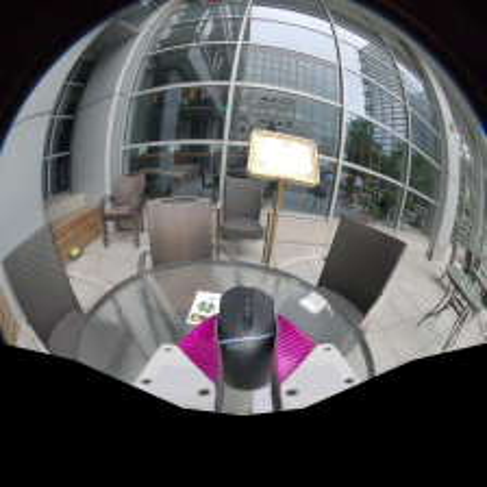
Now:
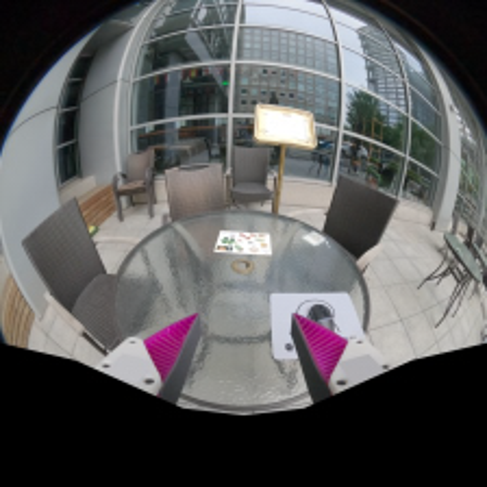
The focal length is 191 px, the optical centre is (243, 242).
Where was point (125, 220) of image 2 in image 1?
[110, 247]
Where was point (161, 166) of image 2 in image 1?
[152, 192]
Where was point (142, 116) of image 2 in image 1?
[137, 135]
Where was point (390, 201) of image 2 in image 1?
[396, 244]
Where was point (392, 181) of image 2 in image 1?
[388, 212]
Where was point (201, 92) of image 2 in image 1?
[199, 116]
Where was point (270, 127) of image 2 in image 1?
[267, 158]
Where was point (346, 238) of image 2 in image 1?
[346, 286]
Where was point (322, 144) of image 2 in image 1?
[320, 177]
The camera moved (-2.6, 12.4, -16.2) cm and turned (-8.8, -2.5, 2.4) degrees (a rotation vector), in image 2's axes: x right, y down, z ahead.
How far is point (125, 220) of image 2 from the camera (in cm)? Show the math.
Match in image 1: (110, 247)
Lens distortion: too large to triangulate
Depth by eye ≈ 253.1 cm
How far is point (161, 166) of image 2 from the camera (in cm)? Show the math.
Match in image 1: (152, 192)
Lens distortion: too large to triangulate
Depth by eye ≈ 299.0 cm
